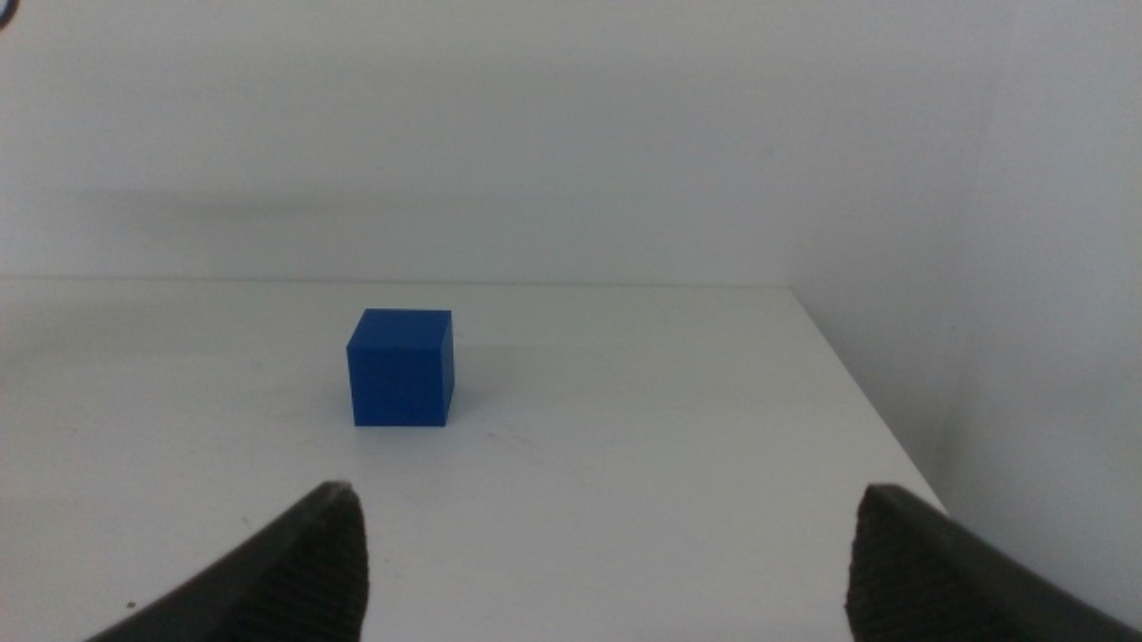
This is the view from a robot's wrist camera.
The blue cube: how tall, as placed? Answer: Approx. 2.1 inches
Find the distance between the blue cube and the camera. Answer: Approx. 17.5 inches
